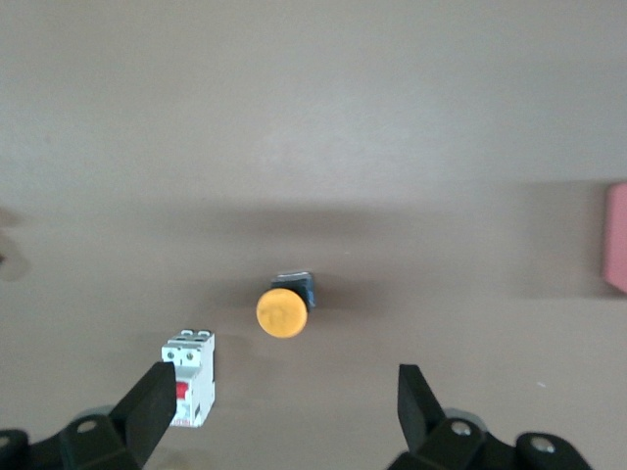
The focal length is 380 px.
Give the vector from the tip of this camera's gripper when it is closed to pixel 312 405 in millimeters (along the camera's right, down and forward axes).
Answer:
(7, 113, 222)

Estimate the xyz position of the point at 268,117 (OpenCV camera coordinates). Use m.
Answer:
(-0.043, -0.108, 0.346)

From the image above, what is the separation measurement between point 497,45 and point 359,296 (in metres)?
0.257

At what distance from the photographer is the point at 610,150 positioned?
339 millimetres

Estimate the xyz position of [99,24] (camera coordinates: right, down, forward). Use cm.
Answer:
(-19.6, -19.1, 33.9)

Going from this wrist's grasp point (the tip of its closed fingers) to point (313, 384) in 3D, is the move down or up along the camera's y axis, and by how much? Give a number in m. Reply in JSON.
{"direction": "down", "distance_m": 0.090}

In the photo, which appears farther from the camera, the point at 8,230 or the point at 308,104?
the point at 8,230

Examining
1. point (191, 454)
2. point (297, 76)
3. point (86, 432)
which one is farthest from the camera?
point (191, 454)

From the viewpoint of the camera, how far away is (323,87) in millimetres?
340

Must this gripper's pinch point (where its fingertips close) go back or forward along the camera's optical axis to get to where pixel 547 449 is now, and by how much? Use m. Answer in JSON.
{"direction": "back", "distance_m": 0.070}

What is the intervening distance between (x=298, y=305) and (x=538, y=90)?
283 mm

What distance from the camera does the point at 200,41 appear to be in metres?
0.338

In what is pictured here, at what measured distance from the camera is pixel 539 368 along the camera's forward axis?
0.371 metres

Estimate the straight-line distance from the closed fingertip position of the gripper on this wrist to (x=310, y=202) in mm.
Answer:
213

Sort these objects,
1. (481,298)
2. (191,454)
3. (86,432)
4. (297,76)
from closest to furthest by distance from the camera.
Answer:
(86,432) → (297,76) → (481,298) → (191,454)

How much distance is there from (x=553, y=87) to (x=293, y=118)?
233 mm

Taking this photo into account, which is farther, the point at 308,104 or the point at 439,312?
the point at 439,312

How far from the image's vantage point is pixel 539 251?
355 millimetres

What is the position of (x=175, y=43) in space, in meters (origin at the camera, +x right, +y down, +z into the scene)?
(-0.126, -0.174, 0.339)

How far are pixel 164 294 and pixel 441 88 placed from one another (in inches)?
12.81

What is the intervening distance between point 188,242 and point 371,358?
0.698 ft

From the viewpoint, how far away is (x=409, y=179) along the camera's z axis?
0.349 metres

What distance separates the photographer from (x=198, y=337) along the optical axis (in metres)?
0.365

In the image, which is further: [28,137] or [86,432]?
[28,137]

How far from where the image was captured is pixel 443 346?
371 mm

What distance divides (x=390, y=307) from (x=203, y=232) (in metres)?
0.194

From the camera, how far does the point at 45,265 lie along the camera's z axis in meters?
0.374
